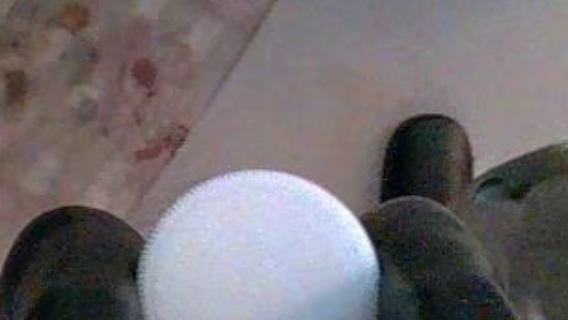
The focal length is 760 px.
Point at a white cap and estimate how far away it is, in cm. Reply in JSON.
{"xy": [256, 289], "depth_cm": 8.3}
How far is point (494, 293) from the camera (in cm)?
7.4
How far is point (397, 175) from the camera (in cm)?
59.9
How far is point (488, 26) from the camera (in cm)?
59.0
